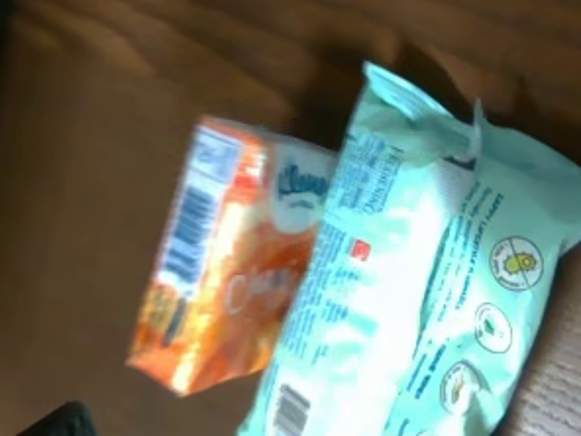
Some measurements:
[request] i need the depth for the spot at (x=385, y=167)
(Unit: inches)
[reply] The depth is 6.7 inches.
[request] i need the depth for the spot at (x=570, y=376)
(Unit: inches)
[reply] The depth is 6.5 inches.
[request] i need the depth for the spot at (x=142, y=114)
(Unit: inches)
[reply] The depth is 10.4 inches.
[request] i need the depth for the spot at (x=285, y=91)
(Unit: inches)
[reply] The depth is 8.8 inches.
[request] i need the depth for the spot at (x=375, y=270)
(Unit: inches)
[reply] The depth is 6.7 inches.
